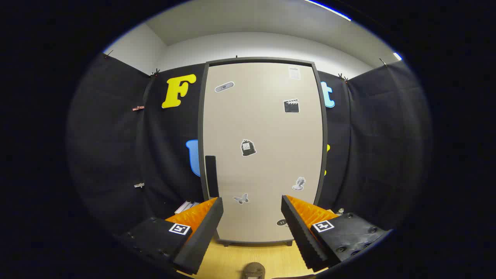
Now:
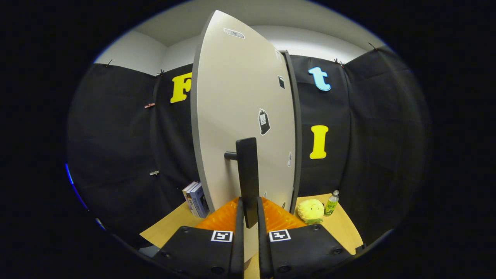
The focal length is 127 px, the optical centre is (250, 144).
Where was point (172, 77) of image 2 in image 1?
[167, 78]
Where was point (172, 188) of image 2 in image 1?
[160, 204]
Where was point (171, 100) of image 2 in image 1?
[163, 105]
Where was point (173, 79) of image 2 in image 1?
[168, 80]
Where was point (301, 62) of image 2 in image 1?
hidden
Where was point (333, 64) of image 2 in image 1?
[337, 79]
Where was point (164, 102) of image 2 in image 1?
[155, 106]
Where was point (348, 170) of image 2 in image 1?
[344, 186]
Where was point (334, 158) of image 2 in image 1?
[332, 176]
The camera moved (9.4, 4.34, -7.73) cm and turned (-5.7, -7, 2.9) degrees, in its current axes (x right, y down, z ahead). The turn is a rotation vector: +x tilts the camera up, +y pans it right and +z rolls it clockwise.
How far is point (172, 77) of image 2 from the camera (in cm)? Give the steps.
In image 1: (167, 78)
Lens distortion: too large to triangulate
Depth: about 85.1 cm
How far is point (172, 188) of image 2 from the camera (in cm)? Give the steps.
In image 1: (160, 204)
Lens distortion: too large to triangulate
Depth: about 95.1 cm
